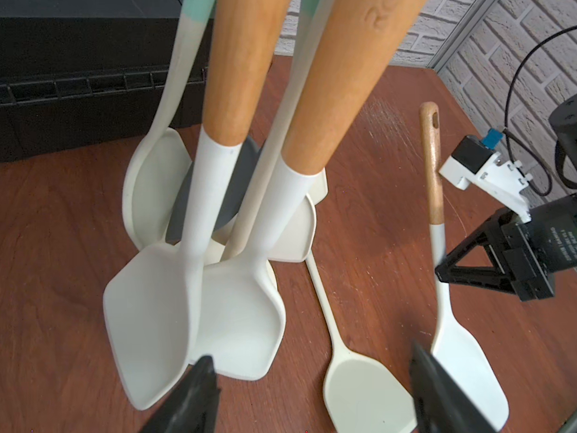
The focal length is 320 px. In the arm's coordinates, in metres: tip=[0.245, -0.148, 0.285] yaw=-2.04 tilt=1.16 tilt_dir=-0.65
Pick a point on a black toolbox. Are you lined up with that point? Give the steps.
Black toolbox: at (22, 33)
Where the gripper would land if it went straight down: (205, 418)
Offset right in the image ≈ -0.207 m
Offset up in the image ≈ 0.229 m
Image right, in the arm's axes = (cos(yaw), sin(yaw)) = (cos(-2.04), sin(-2.04)) = (-0.452, -0.892)
Image up, in the arm's axes = (-sin(yaw), cos(yaw)) = (0.892, -0.452)
Move = offset right * image right + offset up * image up = -0.207 * (-0.452, -0.892) + 0.229 * (0.892, -0.452) = (0.298, 0.081) m
New position = tip + move = (0.245, -0.148) + (0.298, 0.081) = (0.543, -0.067) m
Distance to move = sqrt(0.298^2 + 0.081^2) = 0.309 m
Lined up (within 0.02 m)? 0.309 >= 0.02, so no
